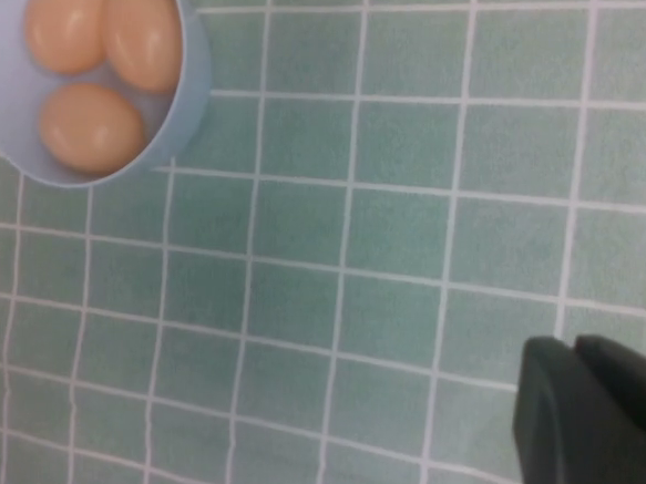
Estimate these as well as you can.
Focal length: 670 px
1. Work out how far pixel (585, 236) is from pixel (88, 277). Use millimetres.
250 millimeters
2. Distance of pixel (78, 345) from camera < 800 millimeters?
Yes
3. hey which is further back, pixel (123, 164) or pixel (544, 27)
Pixel (123, 164)
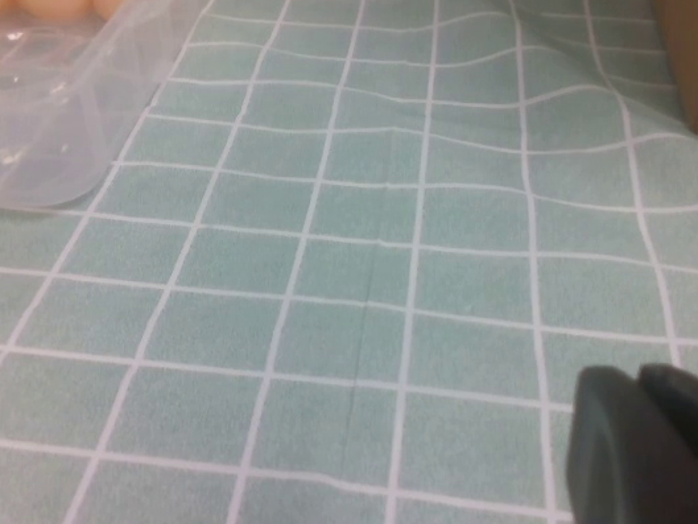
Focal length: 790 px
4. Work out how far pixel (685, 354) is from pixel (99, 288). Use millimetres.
221 millimeters
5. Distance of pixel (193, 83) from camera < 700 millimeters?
Yes
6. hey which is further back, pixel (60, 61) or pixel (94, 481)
Pixel (60, 61)
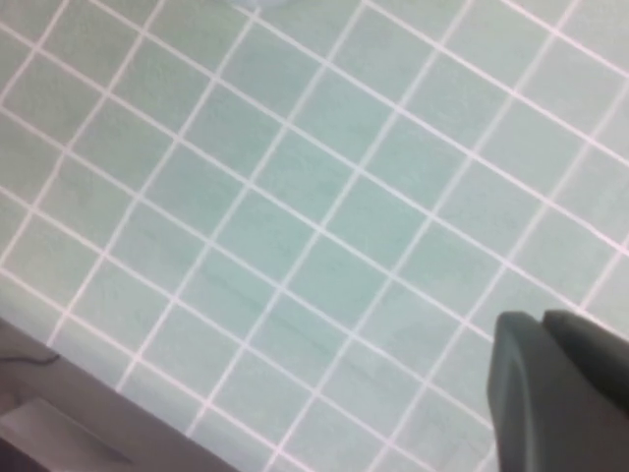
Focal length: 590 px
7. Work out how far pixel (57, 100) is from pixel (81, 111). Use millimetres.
15 millimeters
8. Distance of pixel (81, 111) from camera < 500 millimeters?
Yes
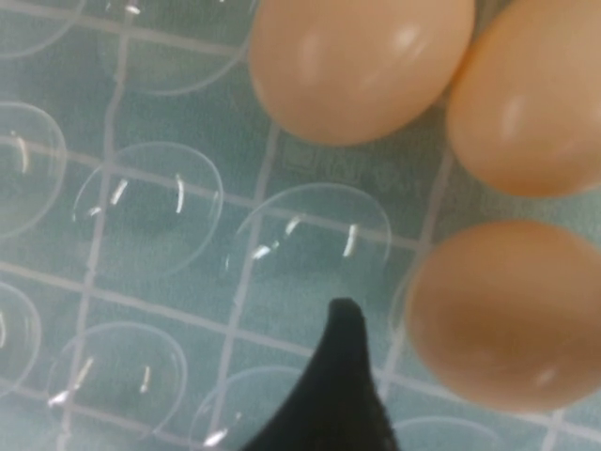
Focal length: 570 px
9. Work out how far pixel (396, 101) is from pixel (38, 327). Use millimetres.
138 millimeters
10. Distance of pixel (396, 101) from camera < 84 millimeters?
No
